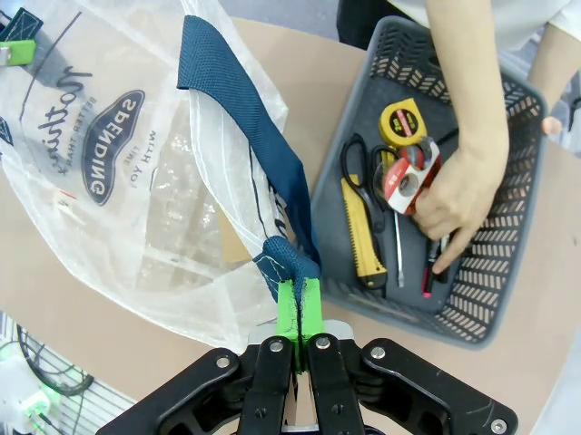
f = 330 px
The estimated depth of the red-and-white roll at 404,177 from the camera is 37.9 centimetres.
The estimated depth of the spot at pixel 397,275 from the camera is 40.4 centimetres.
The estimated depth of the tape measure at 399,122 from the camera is 37.1 centimetres.
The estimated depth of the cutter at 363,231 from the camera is 40.4 centimetres.
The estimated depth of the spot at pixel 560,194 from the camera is 39.9 centimetres.
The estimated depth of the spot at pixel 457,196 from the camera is 32.0 centimetres.
